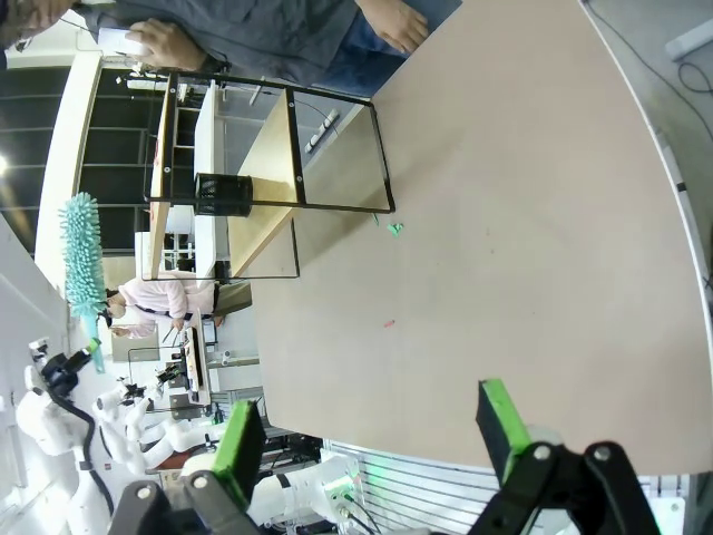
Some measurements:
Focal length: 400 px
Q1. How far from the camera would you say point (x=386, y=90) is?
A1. I'd say 61.2 cm.

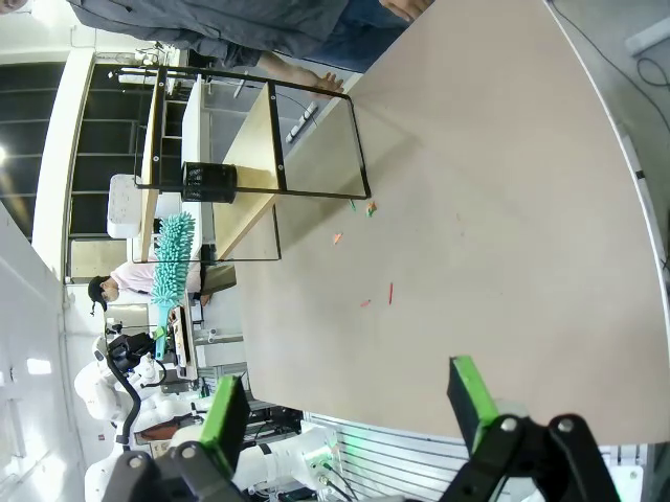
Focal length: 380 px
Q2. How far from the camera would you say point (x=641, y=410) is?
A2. I'd say 24.6 cm.

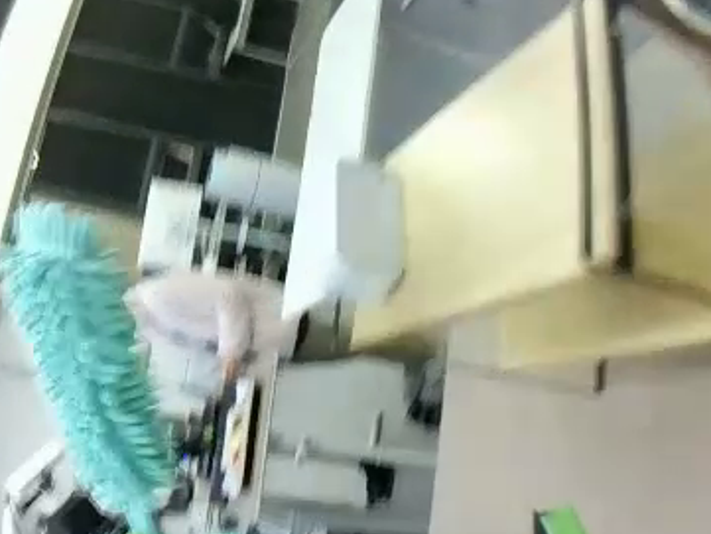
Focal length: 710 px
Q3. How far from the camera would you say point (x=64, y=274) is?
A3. I'd say 49.7 cm.

